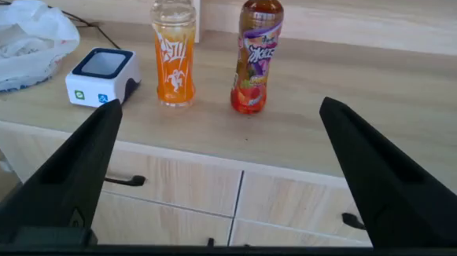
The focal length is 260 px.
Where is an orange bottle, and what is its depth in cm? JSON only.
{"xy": [173, 46], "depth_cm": 38.7}
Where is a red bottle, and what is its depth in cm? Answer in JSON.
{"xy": [256, 50], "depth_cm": 37.9}
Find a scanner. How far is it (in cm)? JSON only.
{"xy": [102, 74], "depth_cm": 44.1}
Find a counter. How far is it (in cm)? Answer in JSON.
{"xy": [300, 126], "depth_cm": 43.9}
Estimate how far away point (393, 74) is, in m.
0.589
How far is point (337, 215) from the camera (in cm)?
43.6
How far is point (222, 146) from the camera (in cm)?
40.0
